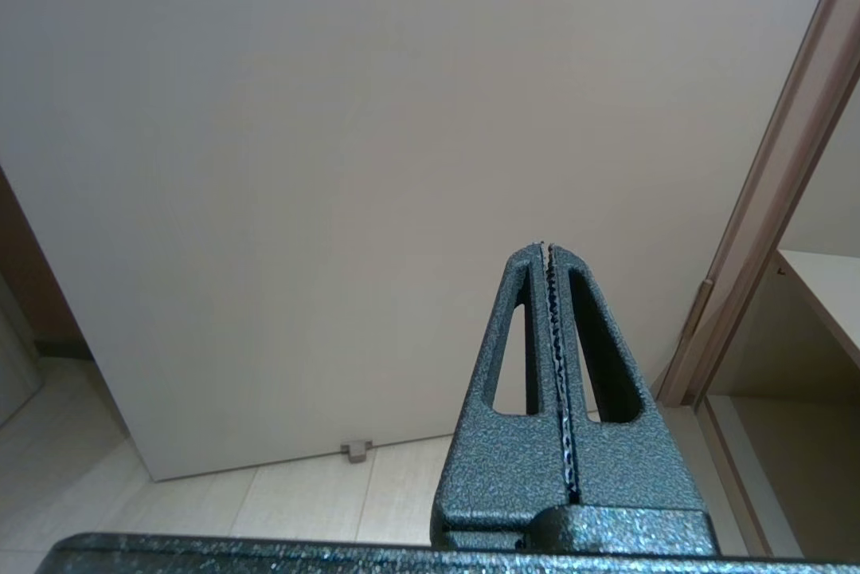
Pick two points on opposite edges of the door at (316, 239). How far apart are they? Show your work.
Actual size: about 85.6 cm
Endpoints: (38, 239), (719, 239)
Apparent size = 719 - 38 = 681 px
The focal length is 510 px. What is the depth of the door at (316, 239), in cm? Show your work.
Depth = focal length * actual size / apparent size = 510 * 85.6 / 681 = 64.1 cm
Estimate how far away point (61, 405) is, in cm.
90.3
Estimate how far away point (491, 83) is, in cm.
56.7
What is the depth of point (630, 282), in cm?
79.6
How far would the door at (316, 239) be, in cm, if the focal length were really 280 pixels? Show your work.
Depth = focal length * actual size / apparent size = 280 * 85.6 / 681 = 35.2 cm
